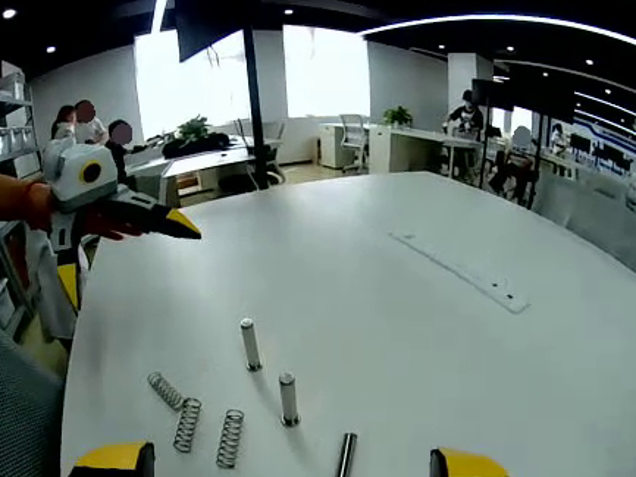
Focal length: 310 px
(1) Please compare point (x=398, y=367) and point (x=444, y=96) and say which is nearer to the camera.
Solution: point (x=398, y=367)
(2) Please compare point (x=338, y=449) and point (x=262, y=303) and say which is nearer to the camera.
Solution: point (x=338, y=449)
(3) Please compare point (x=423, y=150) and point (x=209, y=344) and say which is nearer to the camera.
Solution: point (x=209, y=344)
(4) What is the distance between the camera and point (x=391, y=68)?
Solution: 206.5 inches
